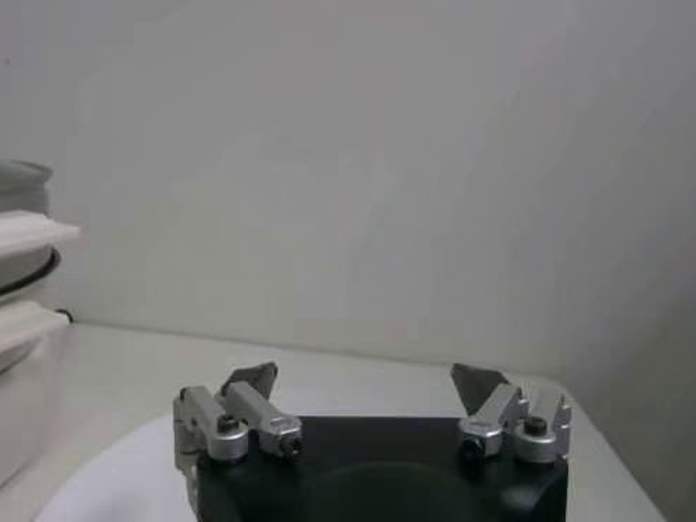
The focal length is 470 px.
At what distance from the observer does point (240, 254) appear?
580 millimetres

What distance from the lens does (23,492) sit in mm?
329

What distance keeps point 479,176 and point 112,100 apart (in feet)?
1.465

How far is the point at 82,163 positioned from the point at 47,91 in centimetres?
9.4

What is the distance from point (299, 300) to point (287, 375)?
10.0 cm

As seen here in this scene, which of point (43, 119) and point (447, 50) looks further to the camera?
point (43, 119)

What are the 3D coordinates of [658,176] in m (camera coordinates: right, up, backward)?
(0.340, 0.092, -0.508)

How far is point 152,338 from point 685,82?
67.8cm

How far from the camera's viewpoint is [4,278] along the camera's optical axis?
29.3 centimetres

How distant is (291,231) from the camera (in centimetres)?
56.7

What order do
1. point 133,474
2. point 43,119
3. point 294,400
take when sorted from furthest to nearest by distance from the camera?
point 43,119, point 294,400, point 133,474

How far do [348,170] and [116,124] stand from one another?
0.950ft

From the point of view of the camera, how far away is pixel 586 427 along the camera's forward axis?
1.585 ft

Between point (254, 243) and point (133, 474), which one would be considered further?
point (254, 243)

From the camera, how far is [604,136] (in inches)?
19.90

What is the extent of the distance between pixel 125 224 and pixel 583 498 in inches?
22.56

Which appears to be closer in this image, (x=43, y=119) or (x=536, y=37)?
(x=536, y=37)

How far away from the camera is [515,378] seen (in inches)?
22.45

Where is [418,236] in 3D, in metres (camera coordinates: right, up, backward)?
(0.084, 0.029, -0.551)

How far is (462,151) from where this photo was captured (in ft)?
1.721

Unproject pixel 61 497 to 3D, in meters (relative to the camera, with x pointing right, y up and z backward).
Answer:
(-0.185, -0.152, -0.294)

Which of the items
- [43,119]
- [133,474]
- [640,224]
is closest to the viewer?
[133,474]

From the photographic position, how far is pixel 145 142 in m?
0.563
